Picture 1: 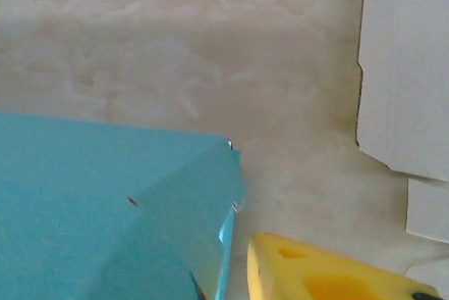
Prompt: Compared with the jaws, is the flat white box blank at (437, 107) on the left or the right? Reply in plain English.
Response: Aligning the TCP with the flat white box blank at (437, 107) requires a shift to the right.

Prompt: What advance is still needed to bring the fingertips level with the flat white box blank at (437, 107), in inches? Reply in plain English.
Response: Along the gripper's pointing direction, the flat white box blank at (437, 107) lies ahead of the fingertips by 4.5 inches.

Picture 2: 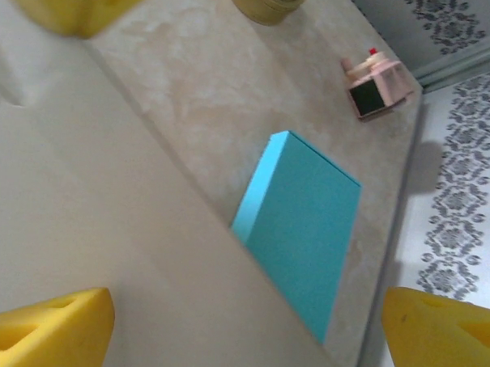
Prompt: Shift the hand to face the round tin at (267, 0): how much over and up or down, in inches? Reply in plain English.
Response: The in-plane displacement between the gripper axis and the round tin at (267, 0) amounts to 0.9 inches right and 4.1 inches up.

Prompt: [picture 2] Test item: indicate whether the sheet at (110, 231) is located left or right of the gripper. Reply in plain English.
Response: The sheet at (110, 231) lies to the gripper's left.

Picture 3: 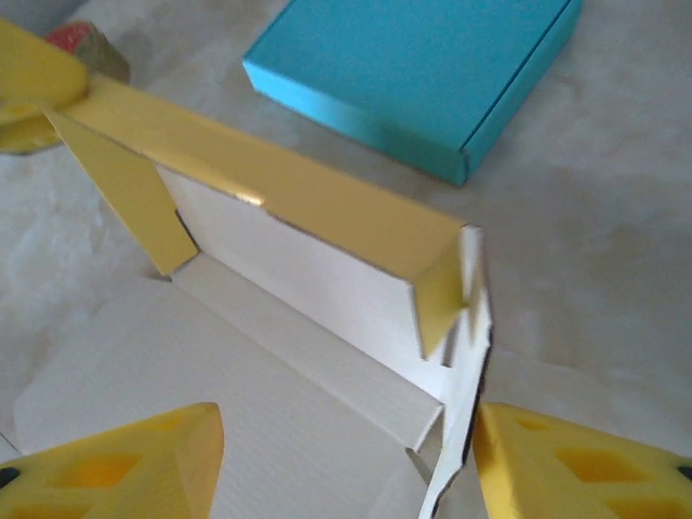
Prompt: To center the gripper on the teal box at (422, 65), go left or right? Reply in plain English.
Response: Relative to my fingers, the teal box at (422, 65) is on my right.

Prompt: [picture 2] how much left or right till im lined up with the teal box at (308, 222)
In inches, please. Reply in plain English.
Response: The left/right gap between the gripper fingers and the teal box at (308, 222) measures 2.6 inches right.

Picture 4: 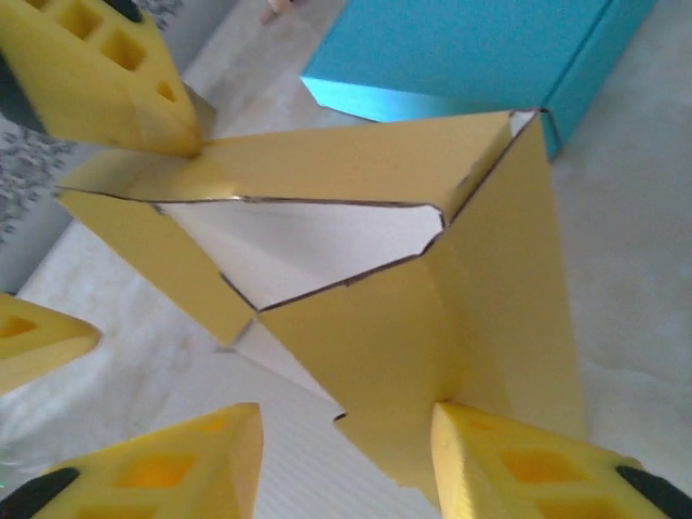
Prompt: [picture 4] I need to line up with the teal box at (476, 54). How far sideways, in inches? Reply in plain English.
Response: The lateral move that lines the hand up with the teal box at (476, 54) is 2.6 inches right.

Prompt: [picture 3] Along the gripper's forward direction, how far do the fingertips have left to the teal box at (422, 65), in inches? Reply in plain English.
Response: The gripper's remaining advance to be level with the teal box at (422, 65) is 8.9 inches.

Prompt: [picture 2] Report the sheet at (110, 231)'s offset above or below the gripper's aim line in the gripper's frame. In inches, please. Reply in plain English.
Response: In the eye-in-hand camera, the up/down gap between the gripper's aim and the sheet at (110, 231) is 0.6 inches up.

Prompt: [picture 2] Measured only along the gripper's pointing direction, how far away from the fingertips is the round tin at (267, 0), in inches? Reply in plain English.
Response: In the gripper's forward direction, the gap from the tips to the round tin at (267, 0) measures 13.4 inches.

